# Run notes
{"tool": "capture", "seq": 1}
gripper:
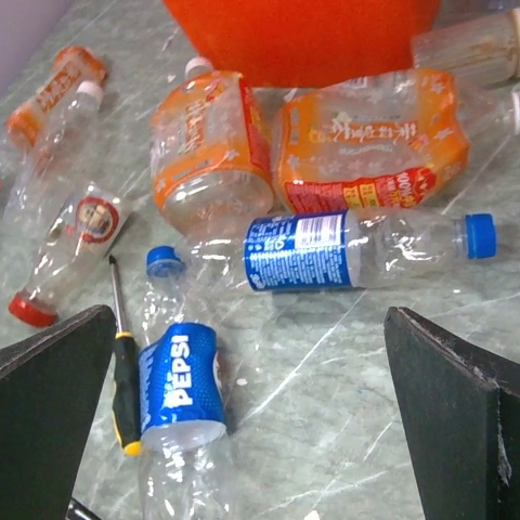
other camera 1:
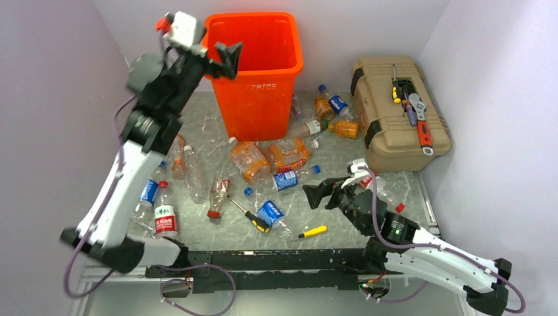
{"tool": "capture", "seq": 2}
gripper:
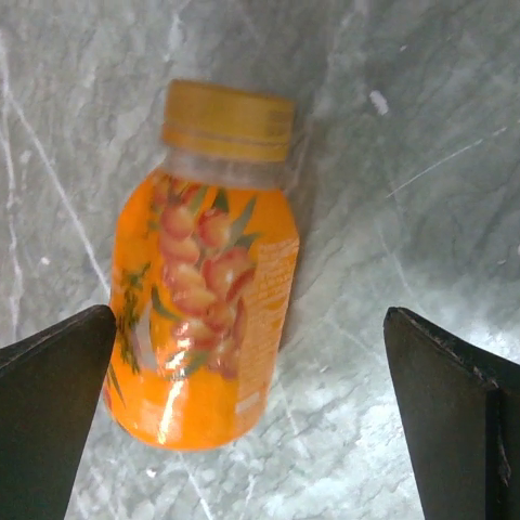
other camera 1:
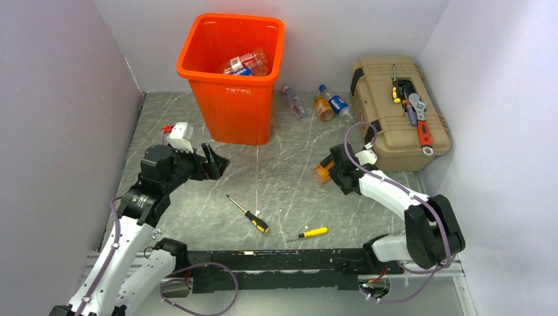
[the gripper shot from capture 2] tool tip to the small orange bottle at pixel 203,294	1.8 centimetres
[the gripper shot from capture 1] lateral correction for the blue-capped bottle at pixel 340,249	Right 5.5 centimetres
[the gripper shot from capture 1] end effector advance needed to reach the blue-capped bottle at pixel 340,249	13.0 centimetres
